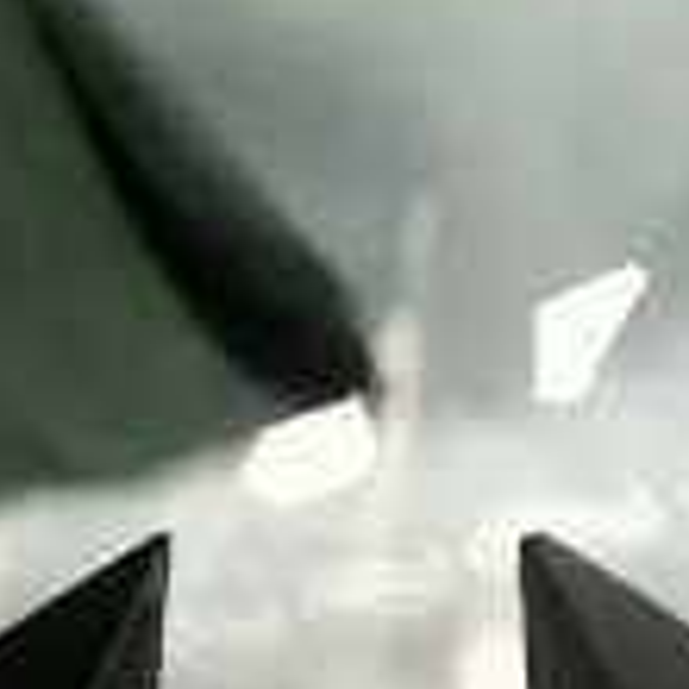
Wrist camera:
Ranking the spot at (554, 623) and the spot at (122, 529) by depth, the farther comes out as the spot at (122, 529).
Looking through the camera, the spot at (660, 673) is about 14.8 cm away.
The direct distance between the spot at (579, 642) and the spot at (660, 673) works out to 1.7 cm.
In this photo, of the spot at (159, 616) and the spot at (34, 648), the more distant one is the spot at (159, 616).
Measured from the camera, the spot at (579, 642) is 16.4 cm away.
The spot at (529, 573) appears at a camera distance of 18.7 cm.
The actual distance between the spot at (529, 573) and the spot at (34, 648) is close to 6.6 cm.
